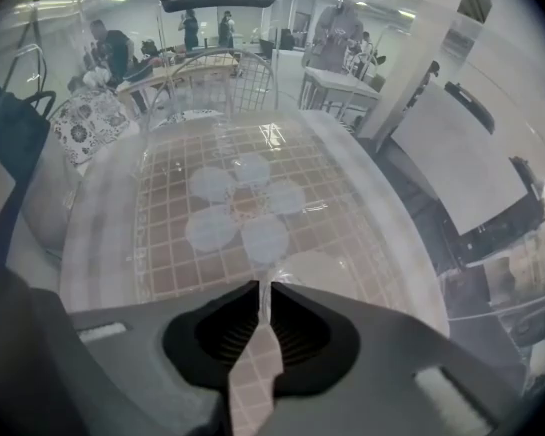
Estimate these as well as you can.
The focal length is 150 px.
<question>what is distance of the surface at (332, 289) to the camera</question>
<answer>0.172 meters</answer>
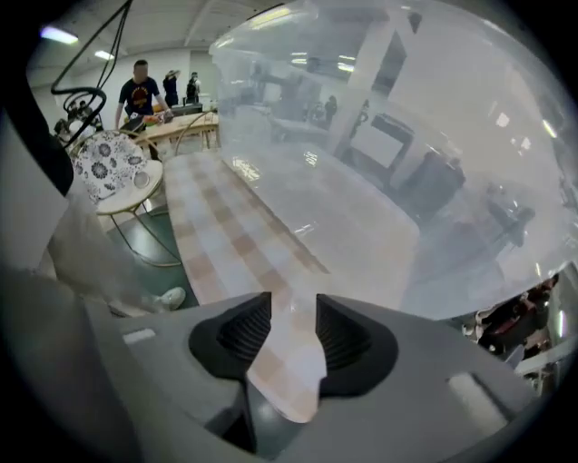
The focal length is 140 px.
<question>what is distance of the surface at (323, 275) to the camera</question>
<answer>0.210 meters</answer>
